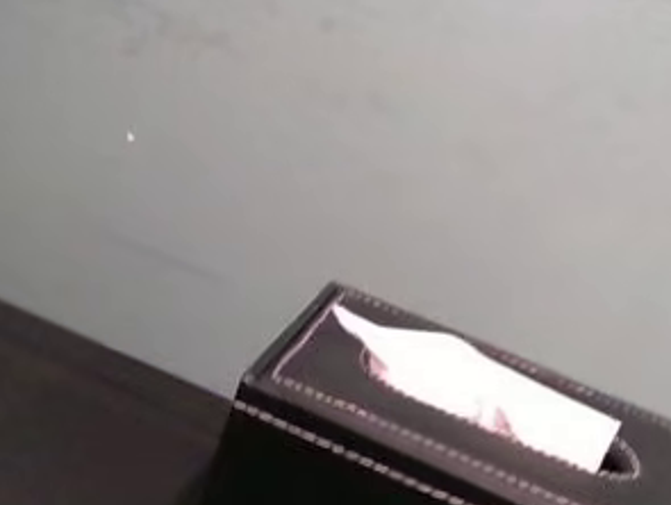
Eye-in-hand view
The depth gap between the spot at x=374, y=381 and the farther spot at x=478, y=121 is 33.1 cm.
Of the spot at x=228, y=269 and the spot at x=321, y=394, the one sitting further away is the spot at x=228, y=269.
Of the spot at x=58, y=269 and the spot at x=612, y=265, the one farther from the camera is the spot at x=58, y=269.
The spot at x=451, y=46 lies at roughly 66.4 cm from the camera.
